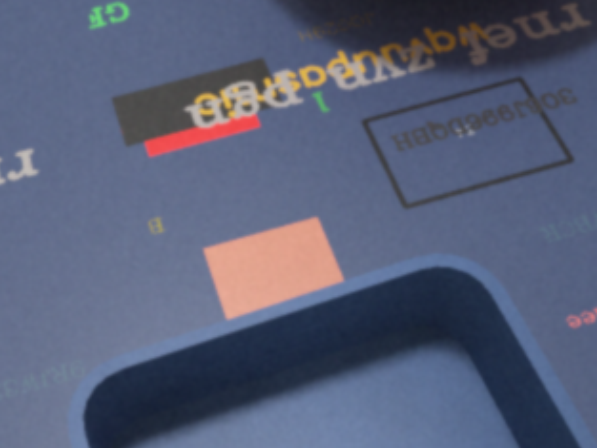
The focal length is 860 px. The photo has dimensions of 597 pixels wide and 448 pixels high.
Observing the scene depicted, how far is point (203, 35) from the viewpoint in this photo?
0.319m

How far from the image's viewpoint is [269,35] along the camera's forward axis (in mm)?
319

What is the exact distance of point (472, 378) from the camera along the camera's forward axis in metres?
0.241

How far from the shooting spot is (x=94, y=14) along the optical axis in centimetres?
32.6

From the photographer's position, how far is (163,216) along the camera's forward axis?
0.274 metres

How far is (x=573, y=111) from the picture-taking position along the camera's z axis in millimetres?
299

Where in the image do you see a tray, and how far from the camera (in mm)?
[370,439], 230 mm

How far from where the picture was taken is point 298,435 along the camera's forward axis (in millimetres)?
230
